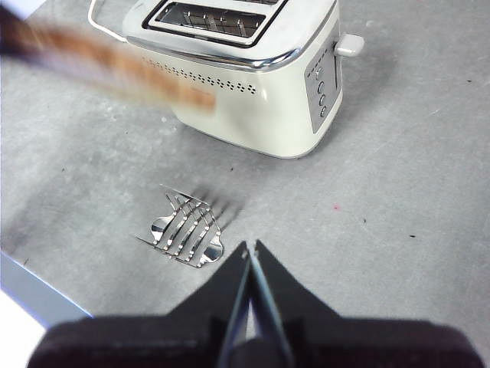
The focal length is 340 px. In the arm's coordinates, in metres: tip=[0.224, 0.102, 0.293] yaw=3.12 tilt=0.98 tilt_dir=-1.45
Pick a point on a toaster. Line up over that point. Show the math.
Toaster: pixel (266, 55)
Where the gripper would land: (304, 366)
Gap right in the picture ≈ -0.005 m
Gap up in the picture ≈ 0.238 m
Picture right, in the arm's axes = (cos(yaw), sin(yaw)) = (cos(3.12), sin(3.12)) = (-1.000, 0.022)
Picture up, in the arm's axes = (-sin(yaw), cos(yaw)) = (-0.022, -1.000)
Move = gap right × picture right + gap up × picture up = -0.005 × (-1.000, 0.022) + 0.238 × (-0.022, -1.000) = (0.000, -0.238) m
Target = tip + move = (0.224, 0.102) + (0.000, -0.238) = (0.224, -0.136) m
Distance to move = √(0.000² + (-0.238)²) = 0.238 m
Lined up to begin with (within 0.02 m)? 0.238 ≥ 0.02, so no
